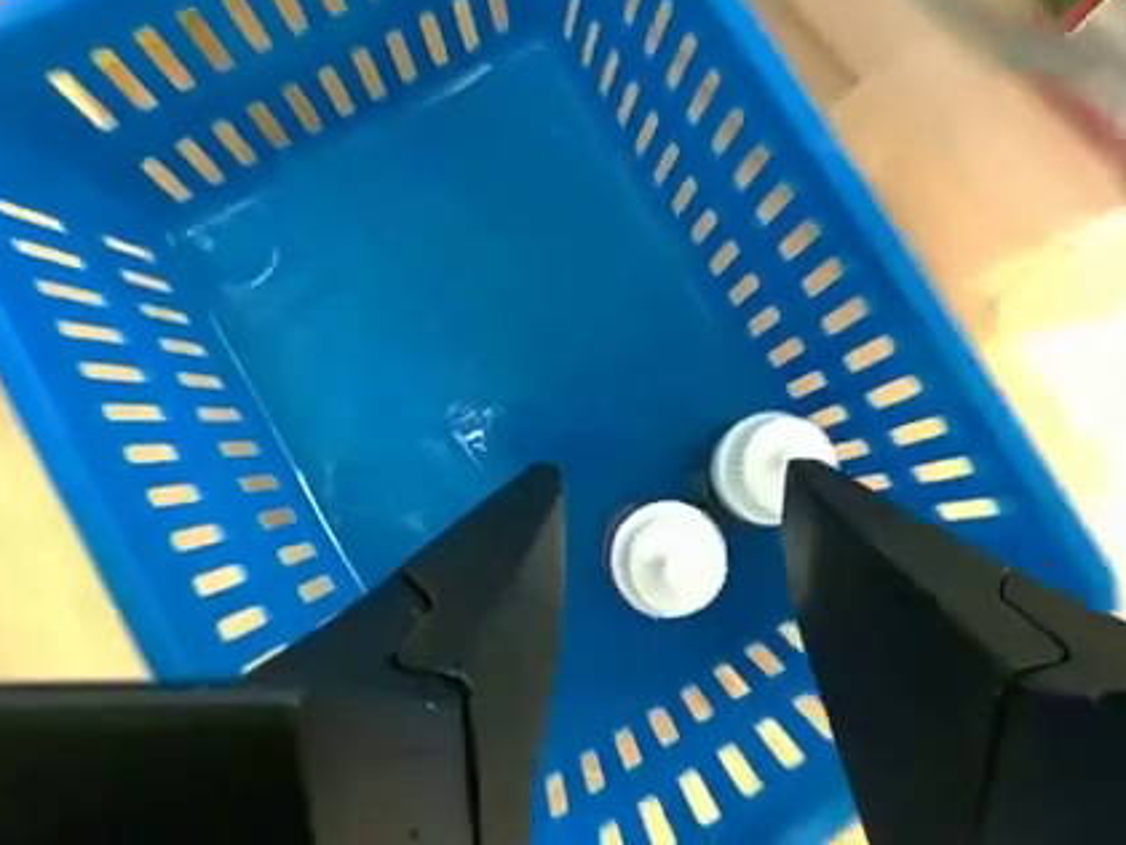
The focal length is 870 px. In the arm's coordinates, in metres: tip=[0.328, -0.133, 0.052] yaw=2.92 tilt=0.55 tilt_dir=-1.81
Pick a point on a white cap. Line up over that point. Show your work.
White cap: at (664, 546)
Going straight down, the gripper lands at: (683, 512)
Offset right in the image: about -0.003 m
Offset up in the image: about -0.005 m
Image right, in the arm's axes = (cos(yaw), sin(yaw)) = (cos(2.92), sin(2.92)) = (-0.976, 0.220)
Image up, in the arm's axes = (-sin(yaw), cos(yaw)) = (-0.220, -0.976)
Move = offset right * image right + offset up * image up = -0.003 * (-0.976, 0.220) + (-0.005) * (-0.220, -0.976) = (0.004, 0.004) m
New position = tip + move = (0.328, -0.133) + (0.004, 0.004) = (0.332, -0.129) m
Length of the move = sqrt(0.004^2 + 0.004^2) = 0.006 m
Lined up already (within 0.02 m)? 0.006 < 0.02, so yes
